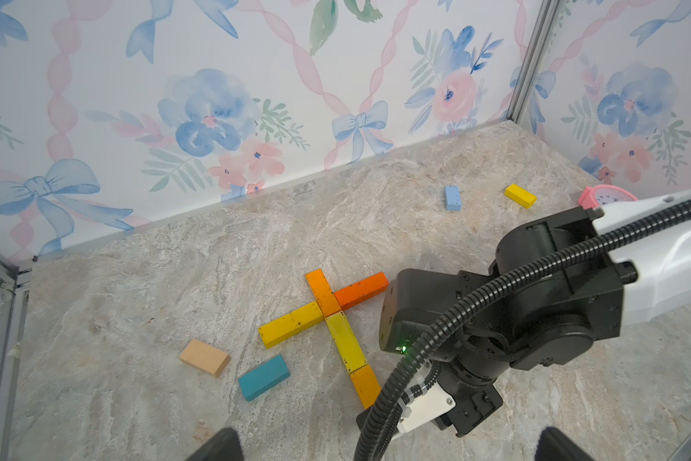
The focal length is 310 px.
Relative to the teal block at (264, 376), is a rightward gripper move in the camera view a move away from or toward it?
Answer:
Away from.
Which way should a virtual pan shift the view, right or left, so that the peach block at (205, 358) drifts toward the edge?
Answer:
Right.
